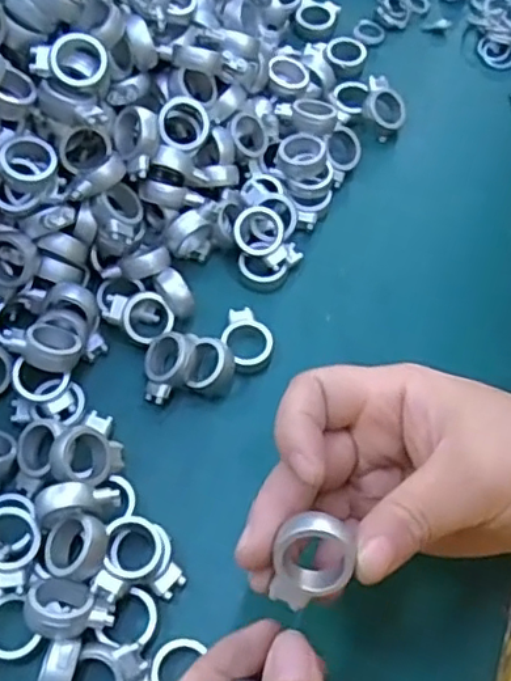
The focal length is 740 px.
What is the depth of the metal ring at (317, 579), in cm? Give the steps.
Edges: (302, 512), (302, 610)
True span ~ 3.2 cm
Apparent span = 610 - 512 = 98 px
Depth = focal length * true span / apparent span = 740 * 3.2 / 98 = 24.2 cm
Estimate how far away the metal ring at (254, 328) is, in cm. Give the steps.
Edges: (246, 306), (246, 372)
True span ~ 3.3 cm
Apparent span = 372 - 306 = 66 px
Depth = focal length * true span / apparent span = 740 * 3.3 / 66 = 37.0 cm
